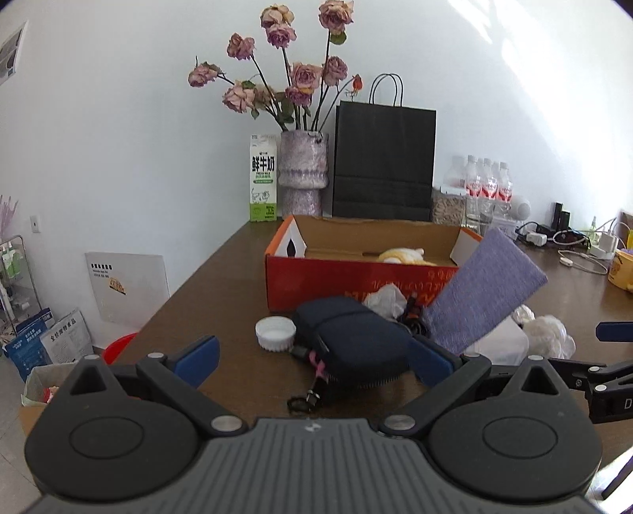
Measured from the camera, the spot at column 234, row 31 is 66.7 cm away.
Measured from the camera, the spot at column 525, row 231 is 79.3 cm away.
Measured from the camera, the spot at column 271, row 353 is 27.7 cm away.
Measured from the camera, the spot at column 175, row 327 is 30.4 cm away.
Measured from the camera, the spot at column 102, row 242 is 94.0 cm away.
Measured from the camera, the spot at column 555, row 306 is 36.1 cm away.
